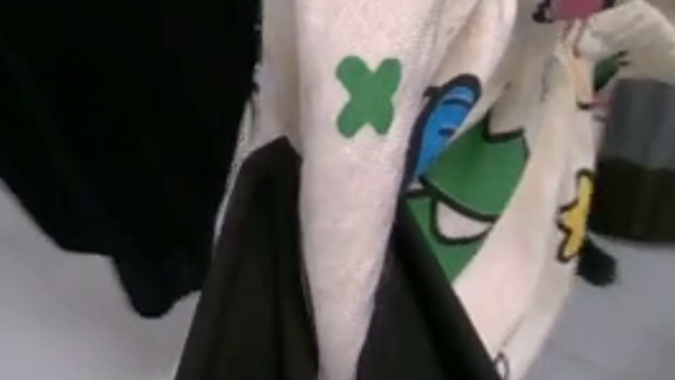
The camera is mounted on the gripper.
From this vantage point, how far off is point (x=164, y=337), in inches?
The camera is 47.0 in from point (x=164, y=337).
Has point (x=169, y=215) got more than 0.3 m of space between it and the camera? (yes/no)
Yes.
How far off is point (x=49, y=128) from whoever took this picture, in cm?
Maybe 61.1 cm.
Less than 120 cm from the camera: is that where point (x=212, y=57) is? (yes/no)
Yes.
